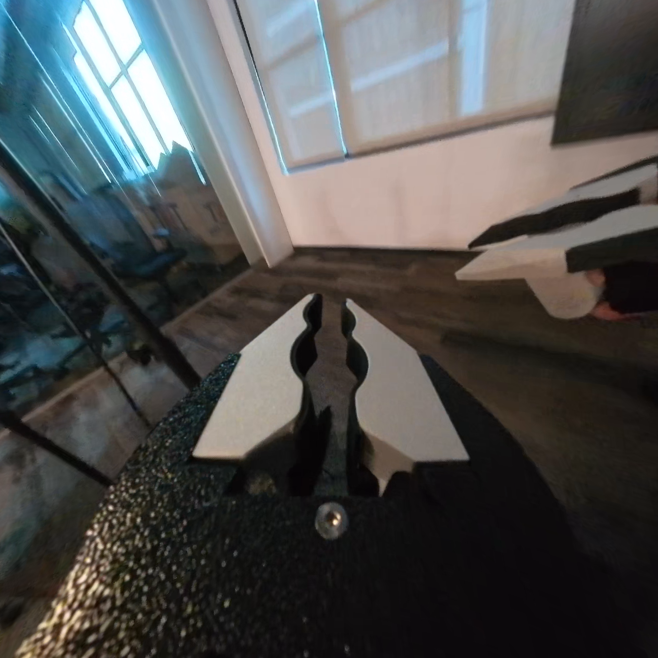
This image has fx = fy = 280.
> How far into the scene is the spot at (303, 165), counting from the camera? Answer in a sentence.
The spot at (303, 165) appears at a camera distance of 246.5 cm.
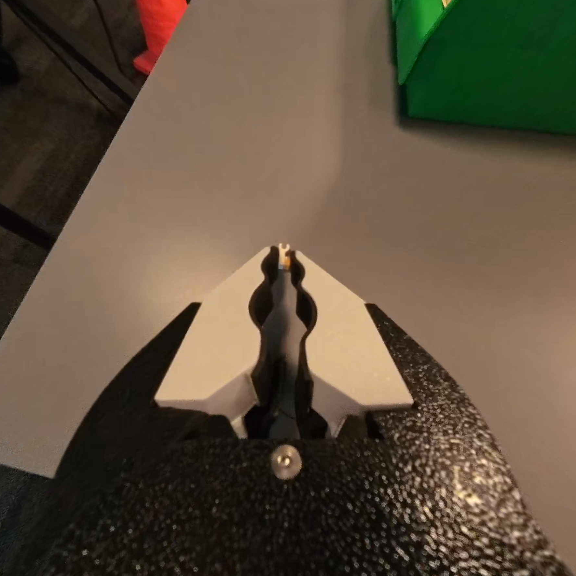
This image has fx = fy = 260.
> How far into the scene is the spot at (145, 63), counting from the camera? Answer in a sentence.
The spot at (145, 63) appears at a camera distance of 110.8 cm.
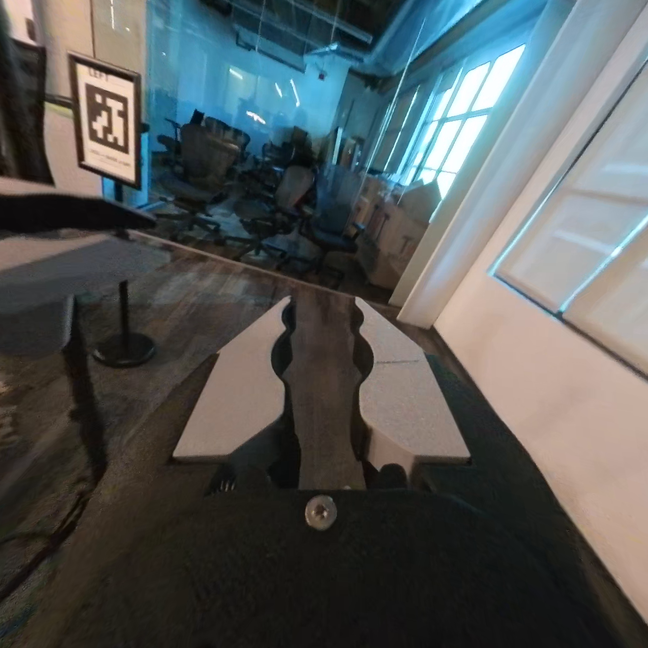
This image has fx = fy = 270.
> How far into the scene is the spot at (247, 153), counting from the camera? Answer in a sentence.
The spot at (247, 153) appears at a camera distance of 446.4 cm.
